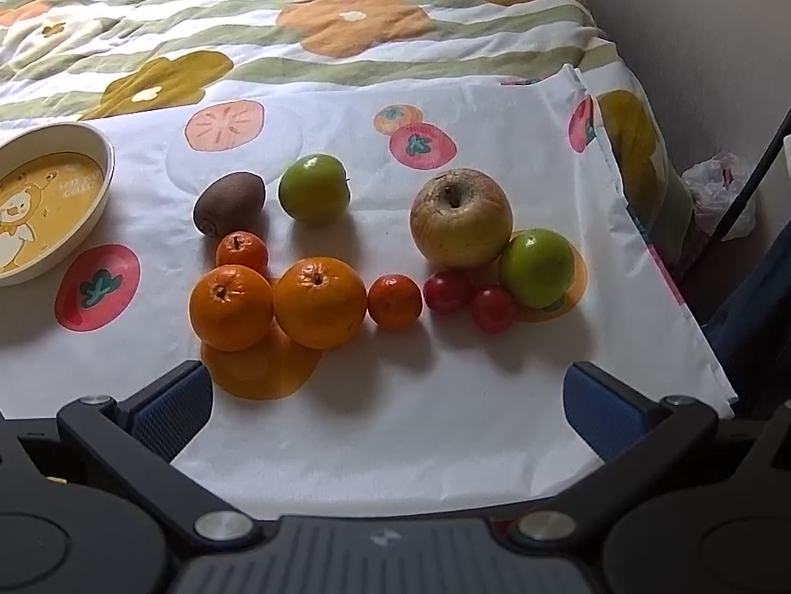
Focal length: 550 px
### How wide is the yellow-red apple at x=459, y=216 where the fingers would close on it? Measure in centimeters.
It measures about 7.1 cm.

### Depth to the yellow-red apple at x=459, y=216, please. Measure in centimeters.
The camera is 36.2 cm from the yellow-red apple at x=459, y=216.

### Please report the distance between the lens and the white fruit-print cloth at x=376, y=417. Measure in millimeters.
Depth: 332 mm.

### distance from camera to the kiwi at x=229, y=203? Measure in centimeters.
Maybe 40.9 cm.

